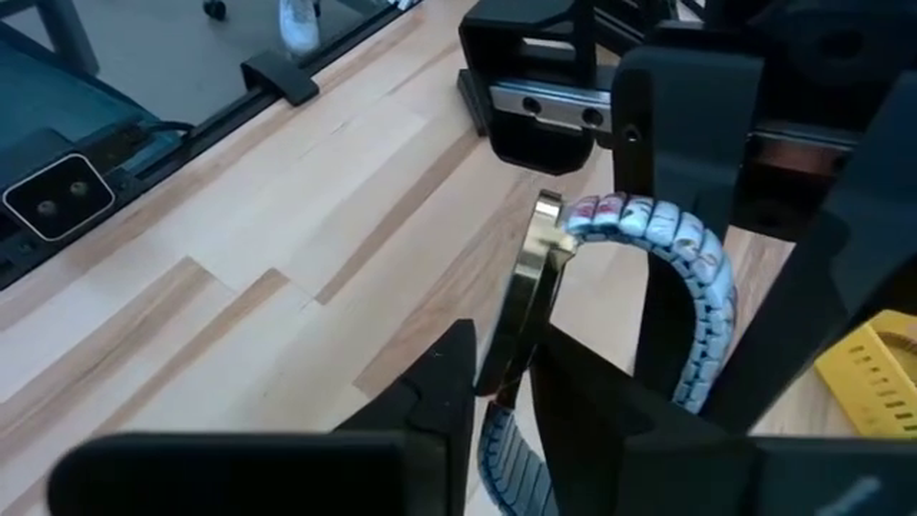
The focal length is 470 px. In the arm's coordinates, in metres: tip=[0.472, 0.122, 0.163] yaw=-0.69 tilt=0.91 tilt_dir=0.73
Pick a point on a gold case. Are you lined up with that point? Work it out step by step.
Gold case: at (533, 273)
Where the gripper would land if it went straight down: (505, 341)
Error right in the image ≈ -0.002 m
Error up in the image ≈ 0.002 m
Image right, in the arm's axes = (cos(yaw), sin(yaw)) = (cos(-0.69), sin(-0.69)) = (0.771, -0.637)
Image up, in the arm's axes = (-sin(yaw), cos(yaw)) = (0.637, 0.771)
Move = error right × image right + error up × image up = -0.002 × (0.771, -0.637) + 0.002 × (0.637, 0.771) = (0.000, 0.003) m
Goal = tip + move = (0.472, 0.122) + (0.000, 0.003) = (0.472, 0.125) m
Length of the move = √(0.000² + 0.003²) = 0.003 m
Lined up (within 0.02 m)? 0.003 < 0.02, so yes
